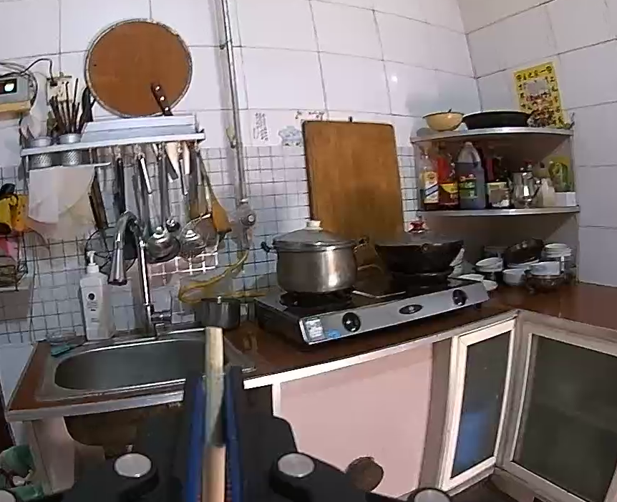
Guess how far the point at (x=485, y=208) is from the lens. Roughly is fine. 1.7 m
Guess how far the point at (x=98, y=107) is from the lens. Roughly is fine. 1.3 m
Guess how far the point at (x=62, y=11) is from the lens. Roughly is fine. 1.2 m
